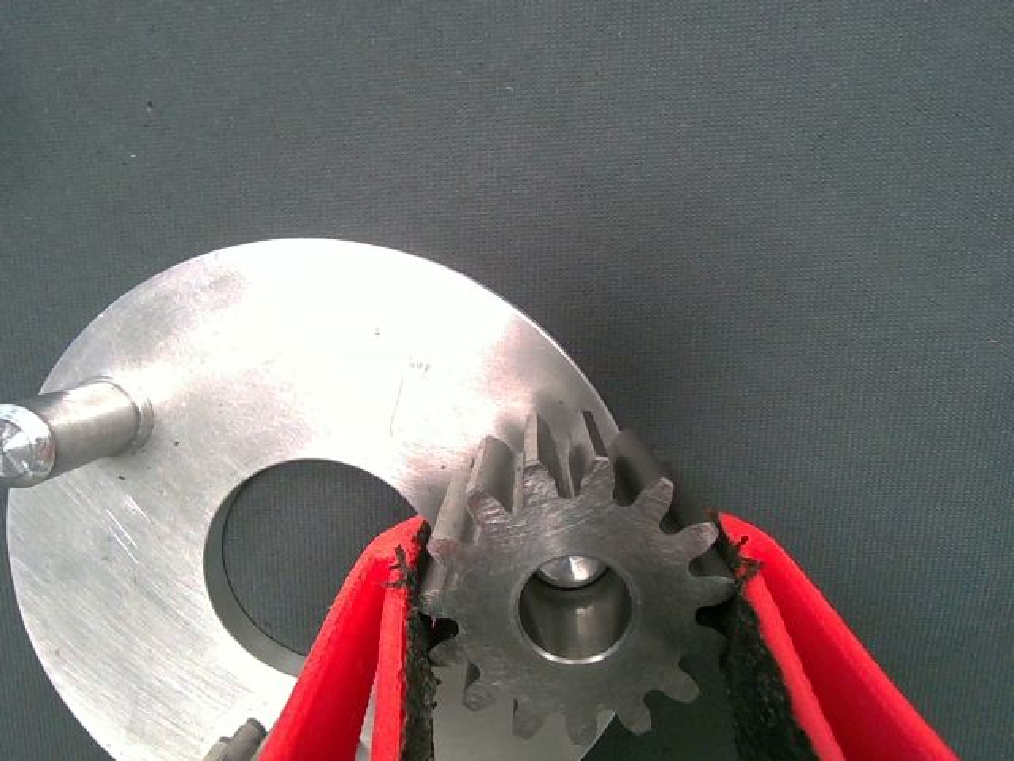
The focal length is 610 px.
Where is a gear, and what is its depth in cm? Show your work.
Pixel: (567, 587)
Opposite edges: (441, 512), (704, 652)
Apparent size = √((704 - 441)² + (652 - 512)²) = 298 px
True size ≈ 3.9 cm
Distance from the camera = focal length × true size / apparent size = 610 × 3.9 / 298 = 8.0 cm
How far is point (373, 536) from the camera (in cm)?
12.7
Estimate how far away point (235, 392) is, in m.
0.115
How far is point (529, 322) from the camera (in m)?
0.110
